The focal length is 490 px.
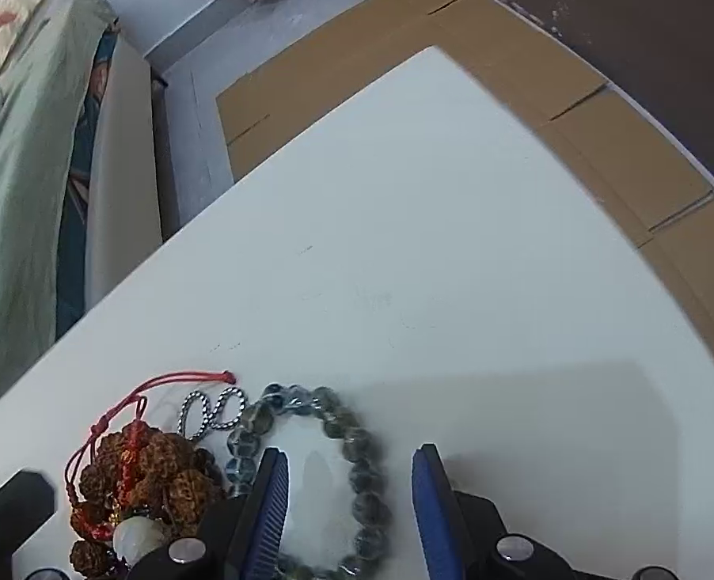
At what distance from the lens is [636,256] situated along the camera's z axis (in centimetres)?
12.6

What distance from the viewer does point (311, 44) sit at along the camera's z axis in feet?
3.71

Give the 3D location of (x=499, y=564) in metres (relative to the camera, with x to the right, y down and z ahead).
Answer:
(0.024, 0.045, 0.069)

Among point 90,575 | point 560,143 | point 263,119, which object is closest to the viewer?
point 90,575

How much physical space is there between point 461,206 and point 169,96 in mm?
1512

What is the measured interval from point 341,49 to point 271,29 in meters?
0.37

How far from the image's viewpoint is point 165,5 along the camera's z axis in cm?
134.9

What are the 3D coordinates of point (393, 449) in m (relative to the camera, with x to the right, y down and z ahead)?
(0.011, 0.047, 0.139)

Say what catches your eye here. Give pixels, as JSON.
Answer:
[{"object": "grey bead bracelet", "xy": [347, 488]}]

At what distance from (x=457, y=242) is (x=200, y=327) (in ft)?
0.37

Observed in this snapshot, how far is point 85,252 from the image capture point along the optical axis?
2.111 feet

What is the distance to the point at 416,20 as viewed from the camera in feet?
3.23

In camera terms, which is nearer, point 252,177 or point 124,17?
point 252,177

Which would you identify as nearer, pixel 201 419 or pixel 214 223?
pixel 201 419

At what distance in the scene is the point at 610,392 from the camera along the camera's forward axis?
11.5 cm

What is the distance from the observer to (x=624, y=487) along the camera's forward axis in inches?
4.06

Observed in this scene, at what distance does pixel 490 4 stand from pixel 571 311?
1025mm

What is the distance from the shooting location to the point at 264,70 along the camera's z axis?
1178mm
